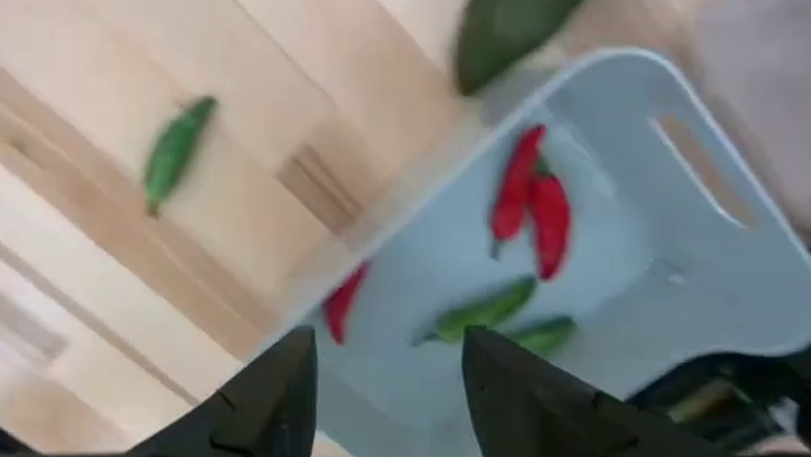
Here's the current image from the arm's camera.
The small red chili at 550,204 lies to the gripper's right.
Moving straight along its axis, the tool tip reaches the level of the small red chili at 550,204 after 132 mm.
